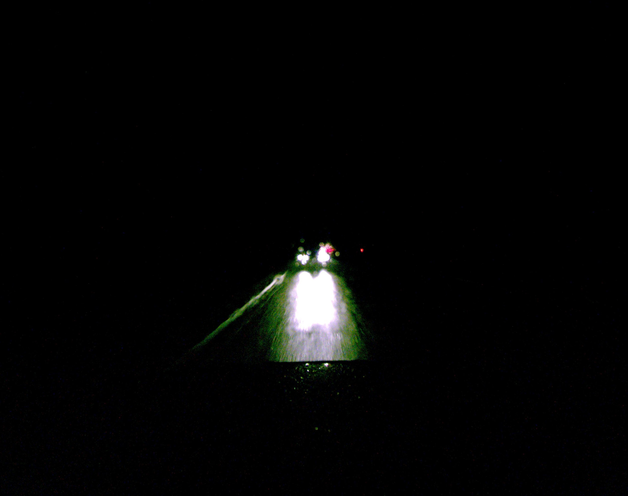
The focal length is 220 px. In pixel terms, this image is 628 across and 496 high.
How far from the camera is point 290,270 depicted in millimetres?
15916

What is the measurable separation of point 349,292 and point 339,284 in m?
1.51

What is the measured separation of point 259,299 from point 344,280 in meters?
5.00

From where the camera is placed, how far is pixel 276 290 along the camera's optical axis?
29.5 ft

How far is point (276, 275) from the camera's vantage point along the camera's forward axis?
12614 millimetres

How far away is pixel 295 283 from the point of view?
10432 mm

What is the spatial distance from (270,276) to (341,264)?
31.1 ft

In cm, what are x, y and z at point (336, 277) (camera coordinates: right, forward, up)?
(115, 1206, -148)

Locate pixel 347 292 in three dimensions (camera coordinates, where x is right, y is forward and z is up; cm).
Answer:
(119, 811, -153)

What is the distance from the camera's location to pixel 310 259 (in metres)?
17.2

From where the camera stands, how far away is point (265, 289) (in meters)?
8.48

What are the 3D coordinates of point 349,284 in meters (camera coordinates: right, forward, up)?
(1.47, 9.61, -1.50)

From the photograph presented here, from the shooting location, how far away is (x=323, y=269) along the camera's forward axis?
56.9ft

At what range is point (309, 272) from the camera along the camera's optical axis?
15068mm

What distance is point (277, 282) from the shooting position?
34.3 feet
